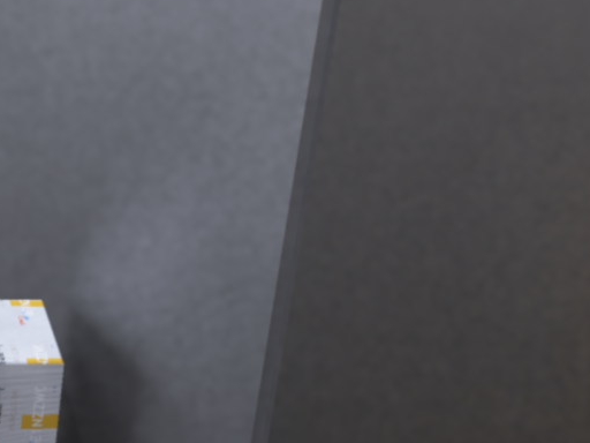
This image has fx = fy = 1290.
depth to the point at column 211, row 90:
50 cm.
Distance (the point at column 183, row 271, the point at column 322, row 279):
7 cm.
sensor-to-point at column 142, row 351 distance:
56 cm.
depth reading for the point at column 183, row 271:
53 cm.
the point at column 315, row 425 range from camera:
51 cm.
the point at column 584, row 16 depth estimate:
52 cm.
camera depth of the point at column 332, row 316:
49 cm.
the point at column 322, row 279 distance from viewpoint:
48 cm.
